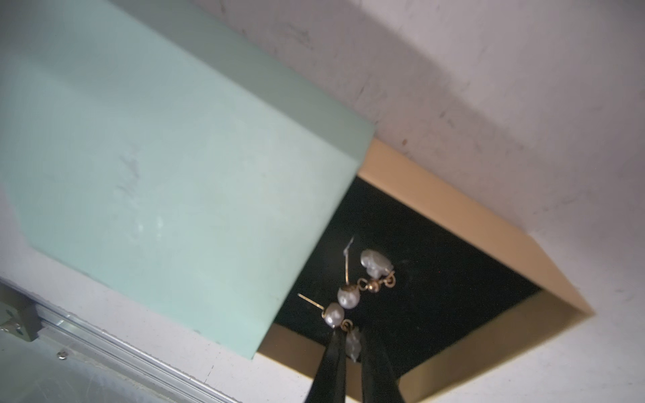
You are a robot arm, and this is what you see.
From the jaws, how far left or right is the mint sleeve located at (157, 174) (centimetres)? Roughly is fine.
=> left 5
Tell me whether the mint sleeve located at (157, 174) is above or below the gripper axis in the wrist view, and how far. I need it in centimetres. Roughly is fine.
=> up 7
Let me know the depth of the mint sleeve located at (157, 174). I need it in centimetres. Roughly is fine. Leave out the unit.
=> 6
